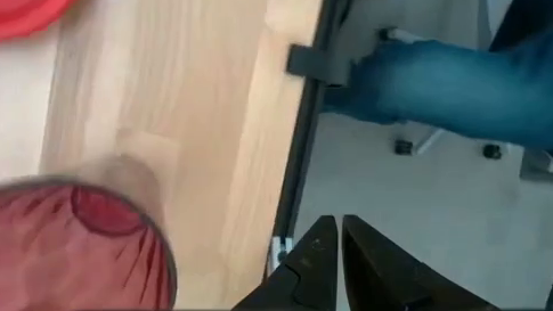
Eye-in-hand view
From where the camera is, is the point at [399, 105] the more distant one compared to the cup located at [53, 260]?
yep
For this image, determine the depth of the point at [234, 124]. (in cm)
32.2 centimetres
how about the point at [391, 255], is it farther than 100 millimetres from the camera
nope
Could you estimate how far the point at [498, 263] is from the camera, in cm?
142.7 centimetres
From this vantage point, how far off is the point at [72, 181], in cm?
29.8 centimetres
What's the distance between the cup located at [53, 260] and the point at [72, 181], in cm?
6.6 centimetres
